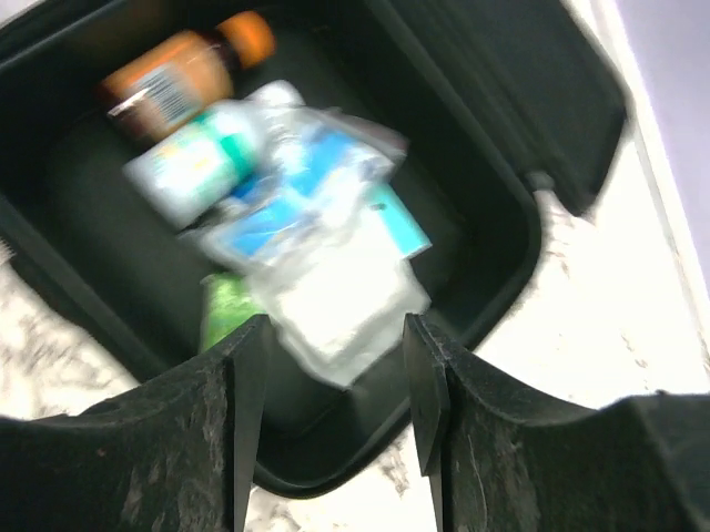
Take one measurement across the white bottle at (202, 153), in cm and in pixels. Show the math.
Physical size ≈ 4.2 cm
Endpoints: (182, 127), (231, 189)
Apparent size = sqrt((231 - 182)^2 + (189 - 127)^2) = 79 px
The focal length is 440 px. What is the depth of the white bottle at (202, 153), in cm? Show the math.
Depth = focal length * physical size / apparent size = 440 * 4.2 / 79 = 23.4 cm
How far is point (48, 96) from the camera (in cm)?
21.6
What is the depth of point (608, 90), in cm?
36.7
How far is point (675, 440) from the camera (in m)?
0.032
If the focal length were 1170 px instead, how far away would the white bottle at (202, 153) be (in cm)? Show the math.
Depth = focal length * physical size / apparent size = 1170 * 4.2 / 79 = 62.2 cm
